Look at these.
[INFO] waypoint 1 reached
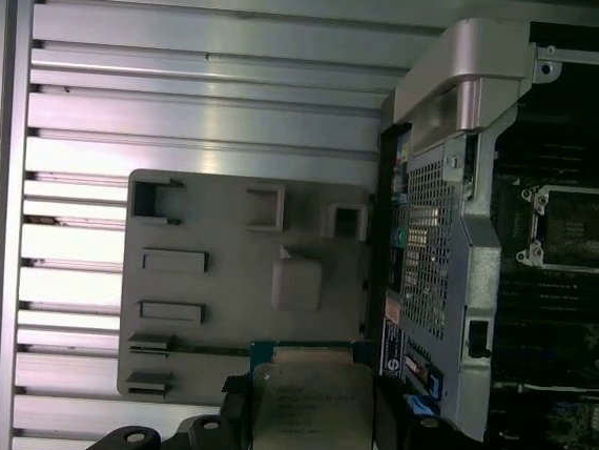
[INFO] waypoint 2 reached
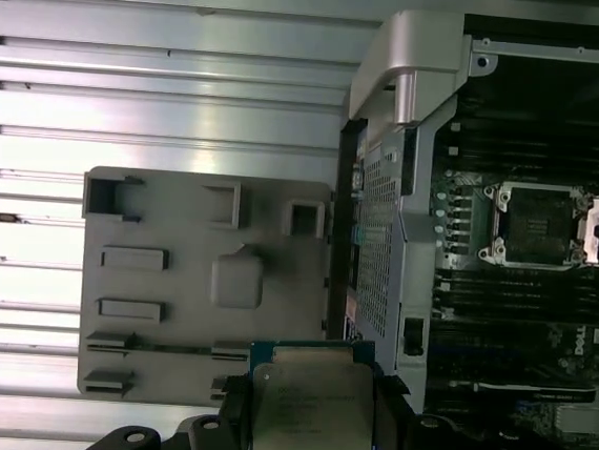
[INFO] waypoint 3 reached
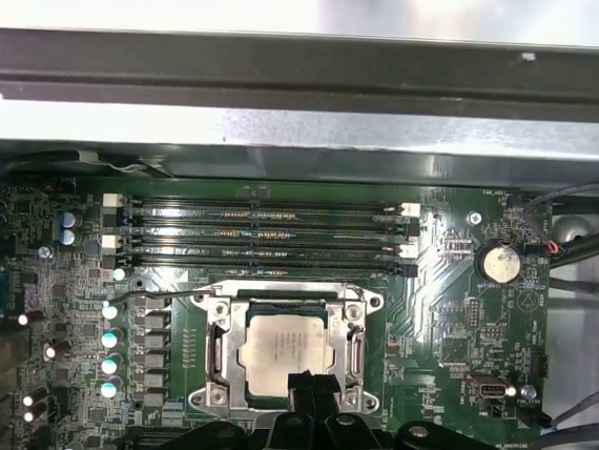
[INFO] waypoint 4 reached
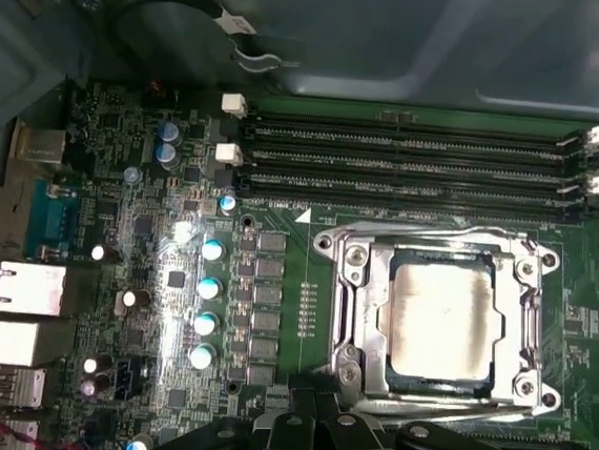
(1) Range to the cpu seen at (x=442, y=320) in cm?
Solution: 16.4 cm
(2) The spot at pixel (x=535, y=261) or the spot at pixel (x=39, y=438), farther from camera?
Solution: the spot at pixel (x=535, y=261)
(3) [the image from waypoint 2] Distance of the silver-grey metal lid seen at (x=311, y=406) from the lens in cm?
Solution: 14.0 cm
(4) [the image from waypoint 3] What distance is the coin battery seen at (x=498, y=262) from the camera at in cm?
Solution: 22.5 cm
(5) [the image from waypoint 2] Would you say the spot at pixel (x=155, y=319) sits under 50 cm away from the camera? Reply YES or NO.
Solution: YES
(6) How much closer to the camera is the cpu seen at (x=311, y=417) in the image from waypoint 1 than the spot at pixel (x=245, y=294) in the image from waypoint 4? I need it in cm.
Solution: 2.8 cm
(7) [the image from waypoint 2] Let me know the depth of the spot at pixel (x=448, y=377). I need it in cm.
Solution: 31.4 cm
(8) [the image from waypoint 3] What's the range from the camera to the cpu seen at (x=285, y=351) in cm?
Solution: 21.7 cm
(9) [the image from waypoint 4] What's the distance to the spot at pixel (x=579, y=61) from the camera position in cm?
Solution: 14.9 cm
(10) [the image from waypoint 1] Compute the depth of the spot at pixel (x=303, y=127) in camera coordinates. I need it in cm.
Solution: 38.2 cm
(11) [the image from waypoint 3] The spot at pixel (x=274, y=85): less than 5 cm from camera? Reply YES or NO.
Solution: NO
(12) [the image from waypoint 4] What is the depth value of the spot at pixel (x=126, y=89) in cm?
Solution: 18.1 cm
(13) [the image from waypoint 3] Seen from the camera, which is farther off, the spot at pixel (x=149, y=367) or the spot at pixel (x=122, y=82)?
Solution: the spot at pixel (x=149, y=367)
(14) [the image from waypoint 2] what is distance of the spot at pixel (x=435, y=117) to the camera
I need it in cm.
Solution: 23.1 cm
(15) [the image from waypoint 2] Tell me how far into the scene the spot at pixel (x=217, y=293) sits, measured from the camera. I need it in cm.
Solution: 23.4 cm
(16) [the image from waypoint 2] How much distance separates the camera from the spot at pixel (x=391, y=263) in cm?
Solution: 23.7 cm
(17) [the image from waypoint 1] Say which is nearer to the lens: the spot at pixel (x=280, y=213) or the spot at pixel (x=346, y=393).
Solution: the spot at pixel (x=346, y=393)
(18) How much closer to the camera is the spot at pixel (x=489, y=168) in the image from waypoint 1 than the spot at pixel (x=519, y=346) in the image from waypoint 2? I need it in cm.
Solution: 14.2 cm
